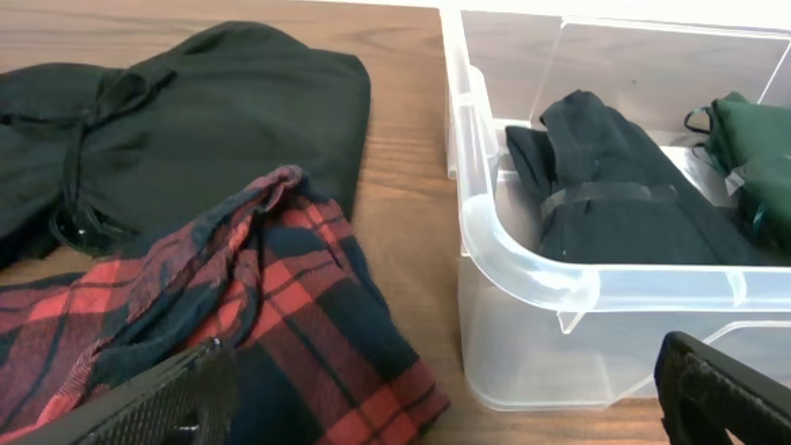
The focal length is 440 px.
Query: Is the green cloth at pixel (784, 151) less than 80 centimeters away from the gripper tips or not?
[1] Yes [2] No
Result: 1
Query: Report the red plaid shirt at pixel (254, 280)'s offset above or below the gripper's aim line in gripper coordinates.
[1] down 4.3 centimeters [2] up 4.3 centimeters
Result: 1
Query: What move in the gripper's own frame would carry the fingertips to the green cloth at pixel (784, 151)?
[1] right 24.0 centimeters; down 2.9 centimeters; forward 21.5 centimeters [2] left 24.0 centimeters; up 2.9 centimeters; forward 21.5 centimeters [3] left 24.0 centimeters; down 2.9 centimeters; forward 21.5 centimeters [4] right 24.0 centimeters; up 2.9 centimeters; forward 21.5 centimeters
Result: 1
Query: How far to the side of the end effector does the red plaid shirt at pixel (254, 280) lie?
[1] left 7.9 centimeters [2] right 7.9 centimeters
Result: 1
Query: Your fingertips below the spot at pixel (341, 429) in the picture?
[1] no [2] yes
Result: 1
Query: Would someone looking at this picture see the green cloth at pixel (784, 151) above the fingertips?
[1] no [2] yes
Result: 2
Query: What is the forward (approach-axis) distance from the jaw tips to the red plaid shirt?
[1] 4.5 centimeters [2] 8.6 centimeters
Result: 2
